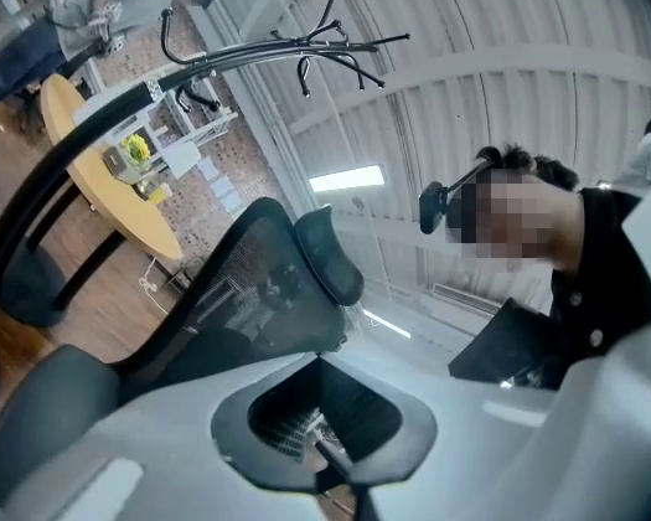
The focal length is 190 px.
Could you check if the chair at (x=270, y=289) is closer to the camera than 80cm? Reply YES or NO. YES
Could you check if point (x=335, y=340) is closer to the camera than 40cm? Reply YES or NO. NO
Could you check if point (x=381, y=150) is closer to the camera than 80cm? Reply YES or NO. NO
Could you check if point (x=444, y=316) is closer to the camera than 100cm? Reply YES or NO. NO
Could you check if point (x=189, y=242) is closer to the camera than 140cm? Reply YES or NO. NO
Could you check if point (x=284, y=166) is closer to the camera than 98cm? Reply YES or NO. NO
